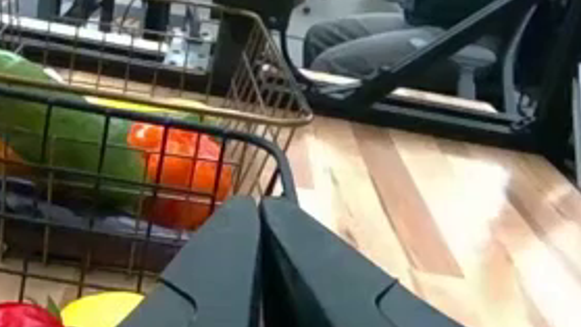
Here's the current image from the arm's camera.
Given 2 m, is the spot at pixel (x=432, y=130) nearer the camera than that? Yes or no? Yes
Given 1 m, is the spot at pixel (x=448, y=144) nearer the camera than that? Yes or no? Yes
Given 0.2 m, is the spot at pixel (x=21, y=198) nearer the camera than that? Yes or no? No
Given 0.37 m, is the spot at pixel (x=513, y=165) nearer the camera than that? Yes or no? No
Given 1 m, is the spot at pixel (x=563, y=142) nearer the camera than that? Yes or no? Yes
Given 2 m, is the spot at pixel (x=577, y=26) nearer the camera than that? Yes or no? Yes
